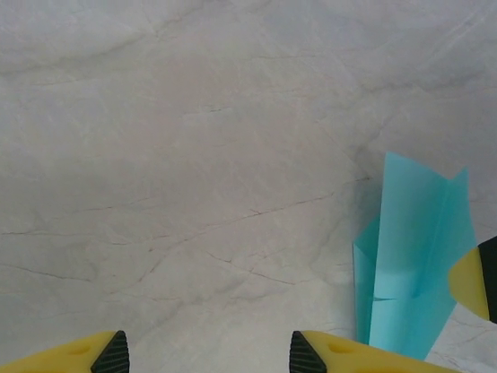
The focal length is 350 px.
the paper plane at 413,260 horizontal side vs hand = right
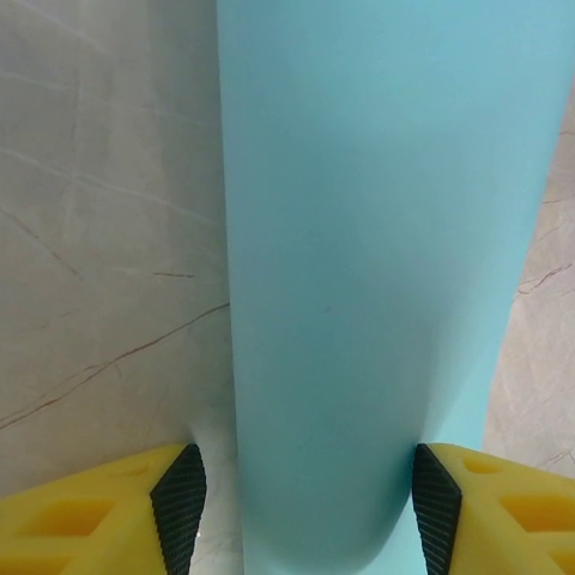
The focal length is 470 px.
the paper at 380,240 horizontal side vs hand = right
